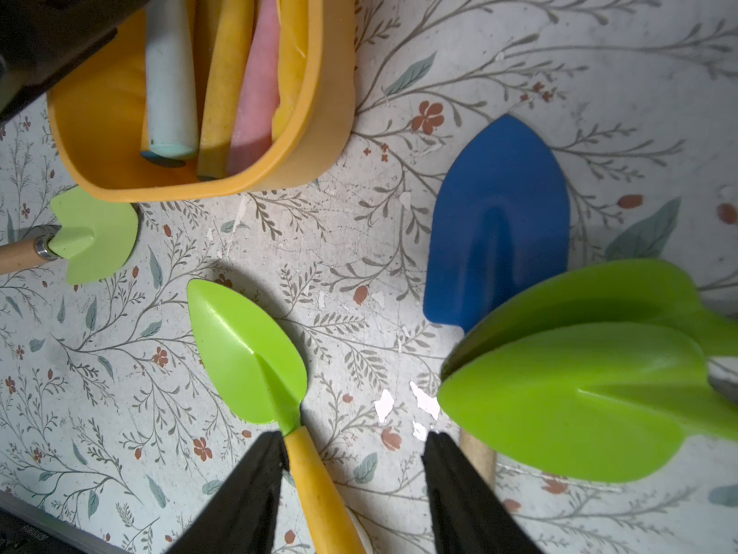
Operator: Relative to the hand, does the green shovel at (244,350) fall on the left or right?
Robot: Left!
Operator: lateral delta fingertips to the dark blue shovel at (497,220)
Use centimetres.
Robot: Roughly 6.7 centimeters right.
Operator: Tell me the along-axis distance from the gripper's tips to the dark blue shovel at (497,220). Use centimetres.
Robot: The dark blue shovel at (497,220) is 8.2 centimeters ahead.
Operator: what depth is the green shovel at (244,350) at
Use centimetres.
Robot: Looks like 21.2 centimeters.
Operator: Seen from my wrist camera, is the dark blue shovel at (497,220) above or below my line, and how far? Use centimetres.
Robot: 4.1 centimeters up relative to the gripper axis.
